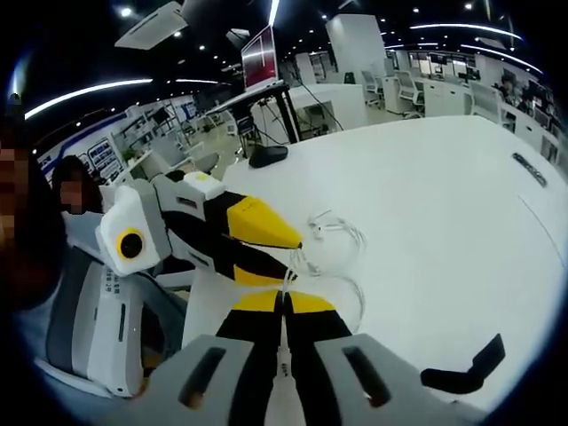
Q: what depth is the tabletop at (x=444, y=204) at
Round it.
A: 19 centimetres.
Q: The spot at pixel (x=289, y=59) is how far from the camera? Round it.
A: 421 centimetres.
Q: Please compute the straight-line distance between the screen at (x=259, y=52) and the wired earphones at (x=333, y=232). Round it.
A: 76 centimetres.
Q: I want to know how far the spot at pixel (x=164, y=283) is from the camera. Round it.
A: 45 centimetres.
Q: The wired earphones at (x=333, y=232) — depth? Round it.
A: 23 centimetres.
